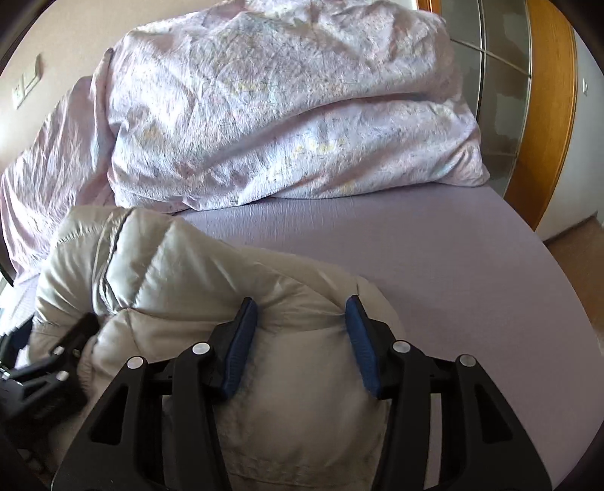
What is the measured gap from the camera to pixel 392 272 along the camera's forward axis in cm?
20.0

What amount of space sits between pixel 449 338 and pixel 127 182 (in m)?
0.411

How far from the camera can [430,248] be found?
0.702 feet

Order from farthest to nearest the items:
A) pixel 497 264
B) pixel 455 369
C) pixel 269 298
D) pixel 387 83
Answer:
pixel 387 83 → pixel 497 264 → pixel 269 298 → pixel 455 369

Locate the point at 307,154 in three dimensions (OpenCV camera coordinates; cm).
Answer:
(0.8, -10.6, 25.7)

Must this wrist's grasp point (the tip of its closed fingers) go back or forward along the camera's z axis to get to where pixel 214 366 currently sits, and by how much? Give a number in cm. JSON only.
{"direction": "back", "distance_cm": 6.0}

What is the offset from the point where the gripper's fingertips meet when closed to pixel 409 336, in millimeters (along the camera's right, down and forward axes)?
(81, 33, 25)

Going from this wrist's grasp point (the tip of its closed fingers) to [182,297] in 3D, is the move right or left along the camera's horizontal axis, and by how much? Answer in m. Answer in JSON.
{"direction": "left", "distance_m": 0.059}

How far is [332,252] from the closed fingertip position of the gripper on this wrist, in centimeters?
10.6

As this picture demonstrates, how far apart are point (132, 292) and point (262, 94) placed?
23.0 centimetres

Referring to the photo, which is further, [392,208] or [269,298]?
[392,208]

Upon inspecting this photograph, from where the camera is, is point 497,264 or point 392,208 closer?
point 497,264

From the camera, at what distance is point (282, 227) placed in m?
0.261

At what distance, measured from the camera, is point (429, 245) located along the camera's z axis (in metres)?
0.216

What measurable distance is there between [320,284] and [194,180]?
24.0 cm

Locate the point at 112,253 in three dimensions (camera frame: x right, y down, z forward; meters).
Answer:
(-0.114, 0.005, 0.106)

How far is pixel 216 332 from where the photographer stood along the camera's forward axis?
0.087 metres

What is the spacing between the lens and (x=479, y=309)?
0.154m

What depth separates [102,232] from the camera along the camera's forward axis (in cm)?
11.0

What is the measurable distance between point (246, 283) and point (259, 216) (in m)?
0.175

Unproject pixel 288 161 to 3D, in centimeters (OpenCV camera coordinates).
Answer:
(-1.4, -10.0, 26.5)

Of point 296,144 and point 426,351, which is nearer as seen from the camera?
point 426,351

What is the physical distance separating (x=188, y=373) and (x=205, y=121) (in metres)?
0.266

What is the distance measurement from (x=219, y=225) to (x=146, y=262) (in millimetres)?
176

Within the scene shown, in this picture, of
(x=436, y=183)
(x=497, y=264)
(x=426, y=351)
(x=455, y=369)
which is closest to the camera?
(x=455, y=369)

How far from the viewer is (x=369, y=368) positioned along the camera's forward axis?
0.238 feet

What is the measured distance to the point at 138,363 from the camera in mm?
61
